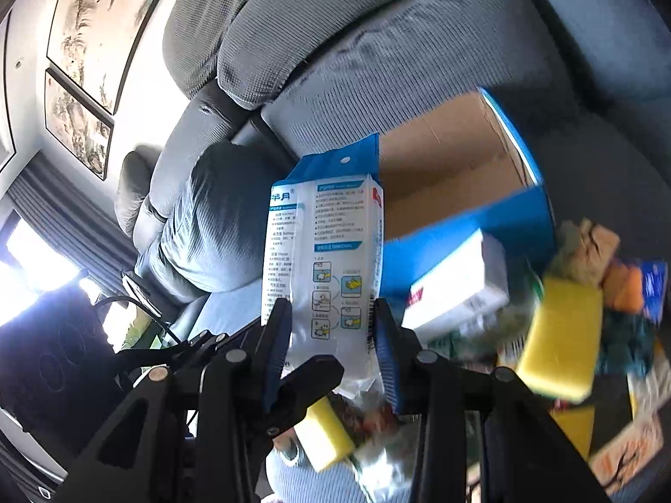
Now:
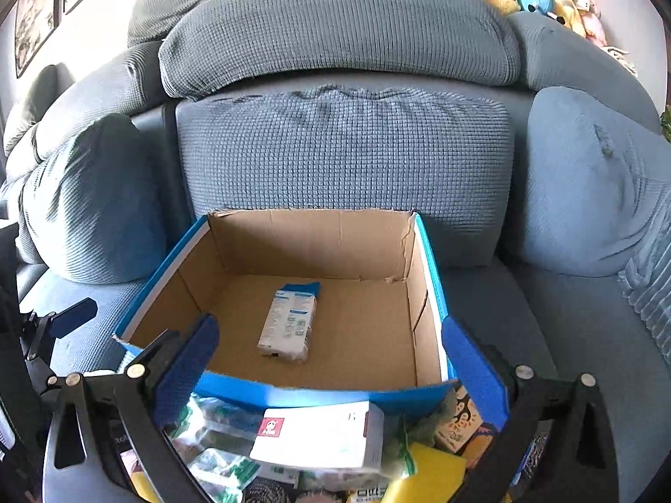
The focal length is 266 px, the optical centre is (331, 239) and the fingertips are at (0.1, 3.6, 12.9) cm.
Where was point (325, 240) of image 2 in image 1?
[426, 145]
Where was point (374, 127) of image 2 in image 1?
[408, 41]
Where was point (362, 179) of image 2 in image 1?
[423, 82]
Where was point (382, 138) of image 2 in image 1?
[418, 45]
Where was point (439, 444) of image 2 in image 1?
[574, 282]
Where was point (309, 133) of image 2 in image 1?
[366, 71]
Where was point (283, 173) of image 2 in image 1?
[364, 109]
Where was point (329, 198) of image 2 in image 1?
[408, 109]
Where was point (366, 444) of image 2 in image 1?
[485, 265]
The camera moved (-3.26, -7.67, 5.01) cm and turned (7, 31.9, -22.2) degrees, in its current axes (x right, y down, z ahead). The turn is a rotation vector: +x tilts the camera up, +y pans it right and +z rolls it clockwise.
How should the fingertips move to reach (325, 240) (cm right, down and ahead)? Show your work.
In image 1: (426, 145)
Lens distortion: too large to triangulate
Depth ≈ 37.5 cm
Right of the camera ≈ -0.9 cm
Down from the camera ≈ 0.3 cm
From the fingertips = (right, down, depth) − fingertips = (-0.9, 0.3, 37.5) − (0.1, 3.6, 12.9) = (-1.0, -3.3, 24.6) cm
If I closed now, would that point be between the fingertips? no
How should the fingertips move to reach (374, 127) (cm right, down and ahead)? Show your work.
In image 1: (408, 41)
Lens distortion: too large to triangulate
Depth ≈ 31.9 cm
Right of the camera ≈ 5.5 cm
Down from the camera ≈ -14.4 cm
From the fingertips = (right, down, depth) − fingertips = (5.5, -14.4, 31.9) − (0.1, 3.6, 12.9) = (5.4, -18.0, 19.0) cm
If I closed now, would that point be between the fingertips? no
